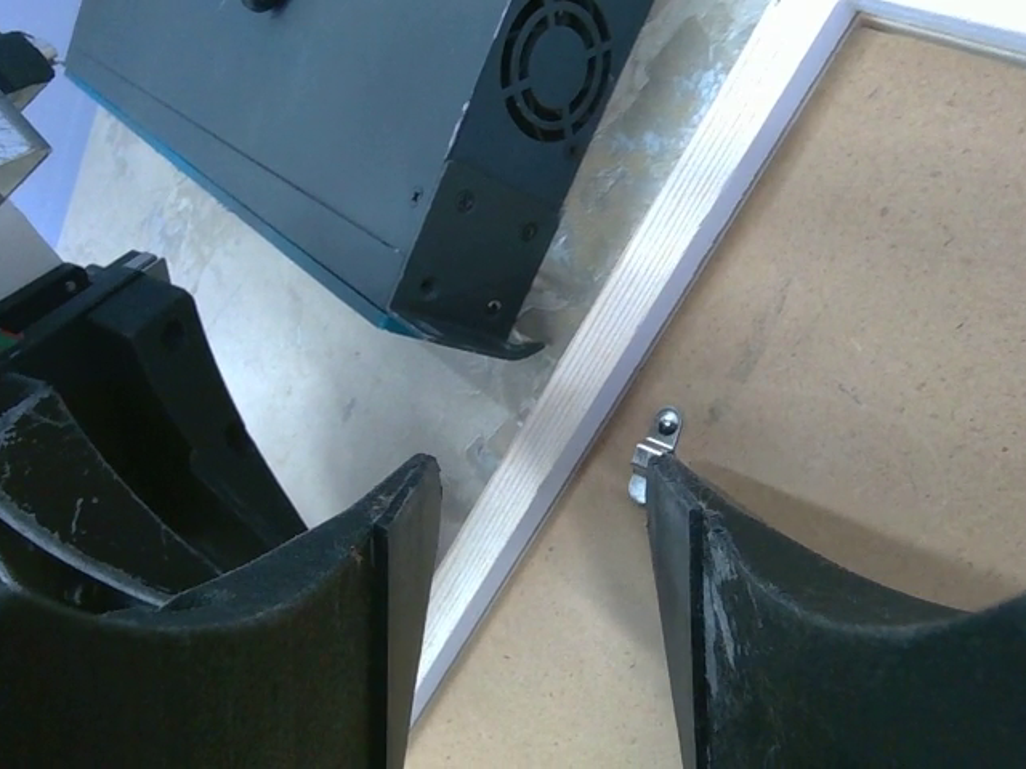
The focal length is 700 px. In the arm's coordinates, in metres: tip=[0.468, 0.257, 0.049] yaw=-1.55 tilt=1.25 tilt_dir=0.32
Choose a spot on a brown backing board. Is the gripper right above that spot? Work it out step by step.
Brown backing board: at (930, 364)
Going straight down, the gripper lands at: (605, 476)
Gap right in the image ≈ 0.072 m
Gap up in the image ≈ 0.014 m
Image right, in the arm's axes = (cos(yaw), sin(yaw)) = (cos(-1.55), sin(-1.55)) = (0.021, -1.000)
Image up, in the arm's axes = (-sin(yaw), cos(yaw)) = (1.000, 0.021)
Move = gap right · image right + gap up · image up = 0.072 · (0.021, -1.000) + 0.014 · (1.000, 0.021) = (0.016, -0.072) m
Goal = tip + move = (0.468, 0.257) + (0.016, -0.072) = (0.484, 0.185) m
Distance to move = √(0.016² + (-0.072)²) = 0.074 m
Lined up (within 0.02 m)? 0.074 ≥ 0.02, so no
